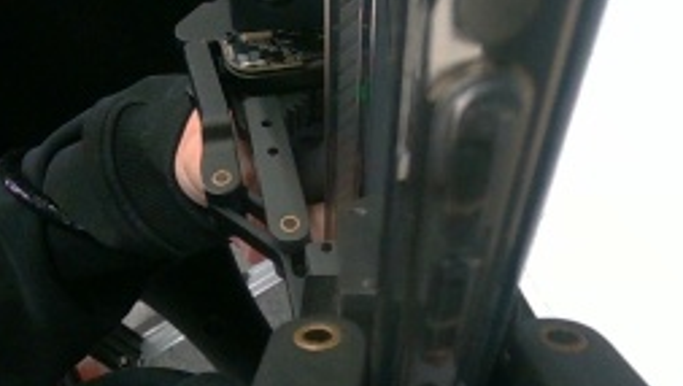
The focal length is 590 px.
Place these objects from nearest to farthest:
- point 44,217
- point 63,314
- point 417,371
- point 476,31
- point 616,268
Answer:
1. point 476,31
2. point 417,371
3. point 616,268
4. point 44,217
5. point 63,314

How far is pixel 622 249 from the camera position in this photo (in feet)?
0.797

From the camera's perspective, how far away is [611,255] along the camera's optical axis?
0.244 m

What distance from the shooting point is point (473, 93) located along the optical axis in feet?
0.151

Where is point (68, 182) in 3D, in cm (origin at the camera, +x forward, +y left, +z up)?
(27.4, 12.7, 0.5)

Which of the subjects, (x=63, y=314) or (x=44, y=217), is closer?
(x=44, y=217)

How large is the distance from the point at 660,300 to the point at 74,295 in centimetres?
28.4

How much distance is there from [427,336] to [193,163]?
0.175 meters

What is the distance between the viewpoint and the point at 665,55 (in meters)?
0.304

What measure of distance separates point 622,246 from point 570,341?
0.193 metres

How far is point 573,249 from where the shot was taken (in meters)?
0.256

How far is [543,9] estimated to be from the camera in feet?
0.139

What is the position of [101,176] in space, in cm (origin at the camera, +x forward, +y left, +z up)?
(26.2, 10.7, 0.7)

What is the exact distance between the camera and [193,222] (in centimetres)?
26.0

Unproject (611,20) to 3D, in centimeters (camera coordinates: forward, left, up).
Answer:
(34.4, -15.8, 10.1)

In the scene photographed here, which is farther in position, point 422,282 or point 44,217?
point 44,217

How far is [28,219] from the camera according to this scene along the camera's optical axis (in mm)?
296

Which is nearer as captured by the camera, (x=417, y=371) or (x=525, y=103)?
(x=525, y=103)

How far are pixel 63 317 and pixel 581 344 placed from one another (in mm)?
310

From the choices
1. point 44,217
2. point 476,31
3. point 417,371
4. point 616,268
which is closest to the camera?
point 476,31

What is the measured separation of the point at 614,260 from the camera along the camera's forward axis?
241 millimetres

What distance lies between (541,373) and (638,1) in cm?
34.1
